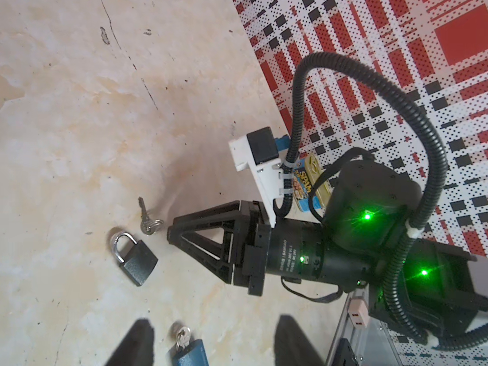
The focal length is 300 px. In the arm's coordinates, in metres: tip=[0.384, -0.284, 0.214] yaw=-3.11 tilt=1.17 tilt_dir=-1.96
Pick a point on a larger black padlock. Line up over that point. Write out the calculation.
Larger black padlock: at (138, 262)
Spot straight below the gripper: (19, 348)
Error right in the image ≈ 0.081 m
Error up in the image ≈ 0.069 m
Image right, in the arm's axes = (cos(yaw), sin(yaw)) = (cos(-3.11), sin(-3.11)) = (-1.000, -0.032)
Image up, in the arm's axes = (-sin(yaw), cos(yaw)) = (0.032, -1.000)
Move = error right × image right + error up × image up = 0.081 × (-1.000, -0.032) + 0.069 × (0.032, -1.000) = (-0.079, -0.072) m
Target = tip + move = (0.384, -0.284) + (-0.079, -0.072) = (0.305, -0.356) m
Length of the move = √((-0.079)² + (-0.072)²) = 0.107 m
Lined up to begin with (within 0.02 m)? 0.107 ≥ 0.02, so no
